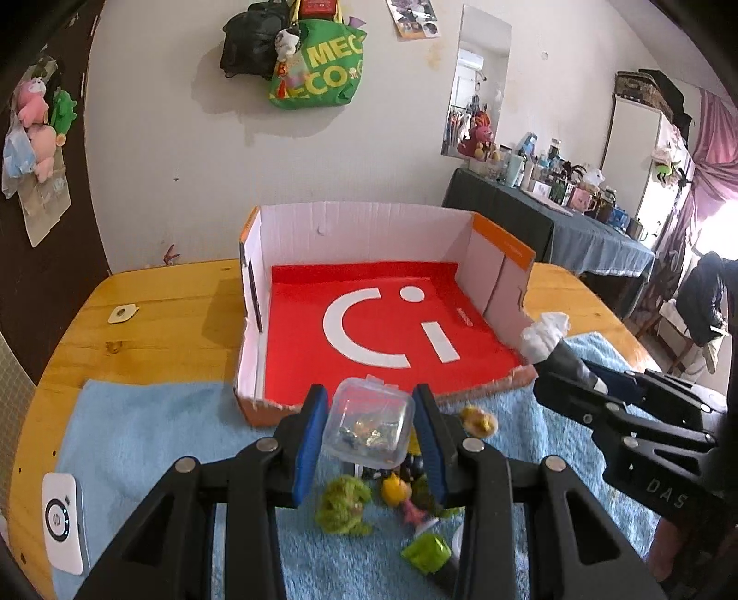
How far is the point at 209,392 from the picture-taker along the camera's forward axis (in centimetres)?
22.2

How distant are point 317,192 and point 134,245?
910mm

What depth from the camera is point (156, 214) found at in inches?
35.76

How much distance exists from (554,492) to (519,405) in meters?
0.228

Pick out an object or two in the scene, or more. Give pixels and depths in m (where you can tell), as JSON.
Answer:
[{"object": "wooden table", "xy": [151, 323], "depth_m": 0.281}, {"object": "blue towel", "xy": [151, 439], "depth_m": 0.171}, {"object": "clear plastic container", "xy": [369, 429]}, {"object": "orange cardboard box", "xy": [383, 318], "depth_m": 0.332}, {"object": "green bag", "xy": [318, 75]}]

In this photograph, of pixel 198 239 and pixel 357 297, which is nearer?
pixel 357 297

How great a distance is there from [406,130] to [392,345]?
1.232 m

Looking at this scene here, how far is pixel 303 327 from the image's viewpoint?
0.304m

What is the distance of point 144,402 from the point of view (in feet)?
0.636

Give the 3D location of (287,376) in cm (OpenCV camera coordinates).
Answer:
(-7.5, 5.2, 24.8)

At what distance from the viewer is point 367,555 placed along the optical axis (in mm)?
140

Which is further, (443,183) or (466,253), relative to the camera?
(443,183)

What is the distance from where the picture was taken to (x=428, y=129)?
1.127m

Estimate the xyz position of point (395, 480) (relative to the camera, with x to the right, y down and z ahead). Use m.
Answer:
(0.018, 0.114, 0.178)

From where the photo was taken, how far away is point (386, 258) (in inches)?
16.20

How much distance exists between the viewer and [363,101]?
3.176 feet

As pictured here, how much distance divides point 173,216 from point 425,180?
1.225 m

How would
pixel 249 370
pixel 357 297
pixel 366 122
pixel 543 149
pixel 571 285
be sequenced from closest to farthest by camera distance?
pixel 249 370
pixel 357 297
pixel 571 285
pixel 366 122
pixel 543 149
